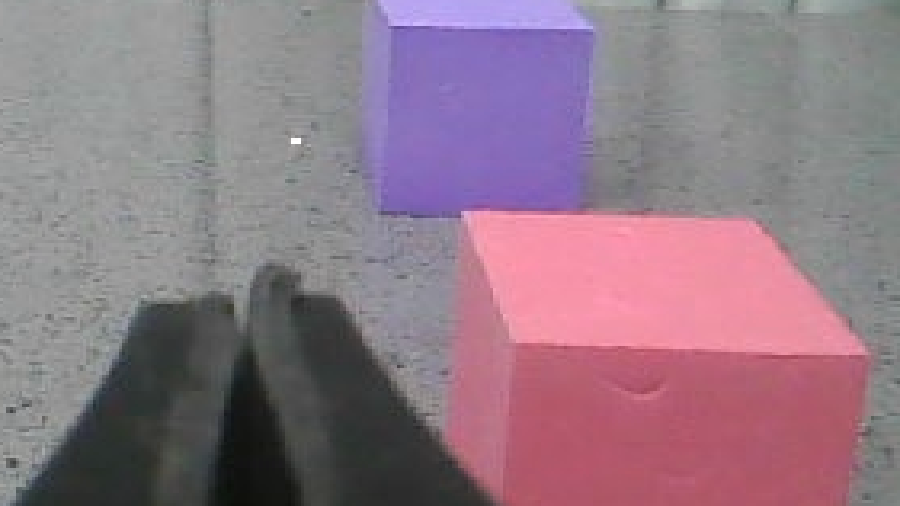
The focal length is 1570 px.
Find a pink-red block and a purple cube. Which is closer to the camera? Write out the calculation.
Pink-red block: pixel (658, 389), depth ≈ 26.7 cm
Purple cube: pixel (472, 62), depth ≈ 46.7 cm
Compare the depths: 26.7 < 46.7
Closer: pink-red block
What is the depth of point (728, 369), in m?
0.27
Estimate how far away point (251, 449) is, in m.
0.11
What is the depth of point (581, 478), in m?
0.27
